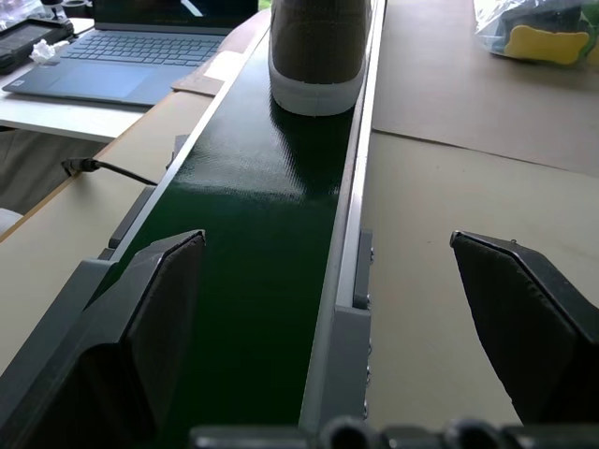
The estimated distance from the shoe @ (318, 47) to the green conveyor @ (249, 242) is 11.0 cm.
The distance from the camera to the shoe @ (318, 47) is 18.9 cm.
Relative to the camera, the green conveyor @ (249, 242) sits at a depth of 15.5 cm.
The distance of the point at (298, 144) from the point at (288, 21) is about 6.3 cm.
The distance from the camera to the point at (32, 115) comes out to 42.1 cm.
The point at (298, 144) sits deeper in the scene than the point at (319, 354), by 7.7 cm.
